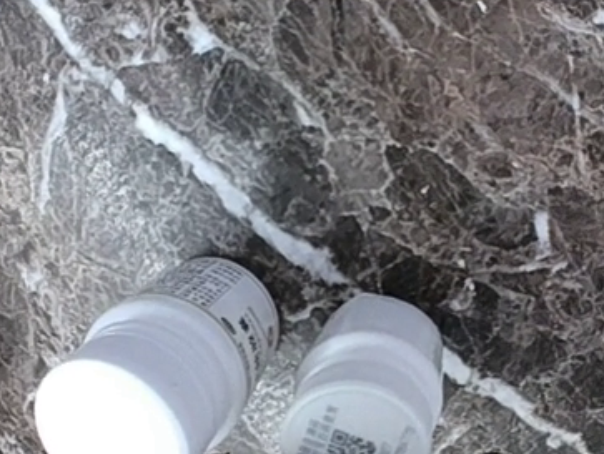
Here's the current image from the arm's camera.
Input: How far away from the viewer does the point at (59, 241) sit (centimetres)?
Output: 15 cm, roughly.
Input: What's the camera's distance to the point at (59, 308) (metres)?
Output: I'd say 0.15 m.
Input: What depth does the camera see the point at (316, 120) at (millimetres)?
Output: It's 131 mm away.
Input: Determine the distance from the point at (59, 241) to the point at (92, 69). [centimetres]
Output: Close to 5 cm.
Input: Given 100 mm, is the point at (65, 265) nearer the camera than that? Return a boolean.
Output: False
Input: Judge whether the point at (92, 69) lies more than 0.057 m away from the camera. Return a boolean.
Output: True
